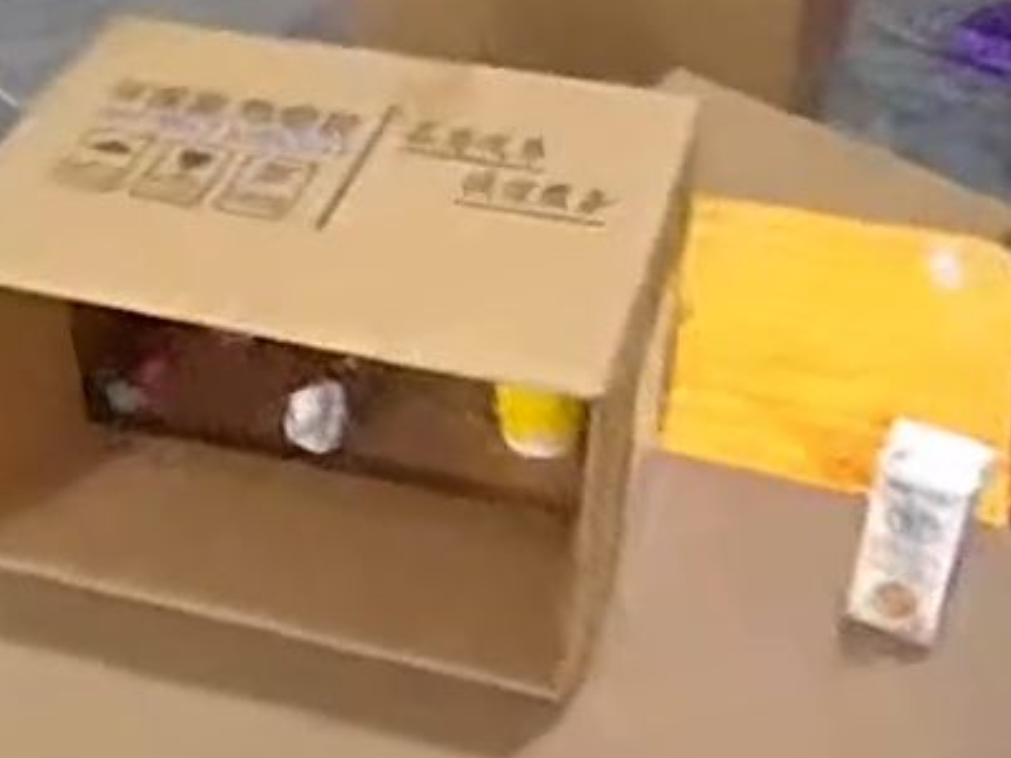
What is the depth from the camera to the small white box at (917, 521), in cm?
97.3
